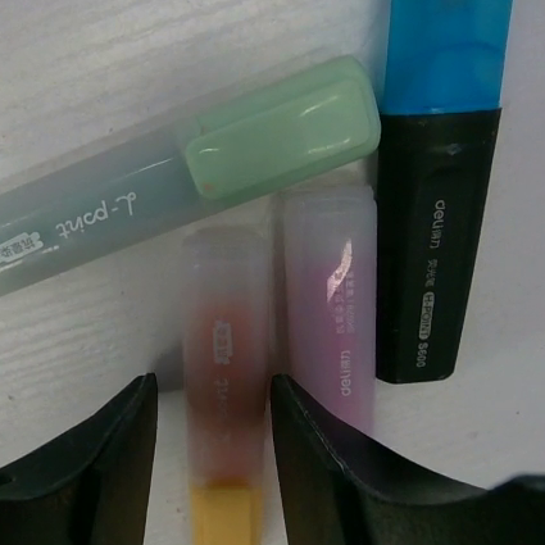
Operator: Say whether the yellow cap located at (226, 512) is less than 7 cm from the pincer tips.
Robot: Yes.
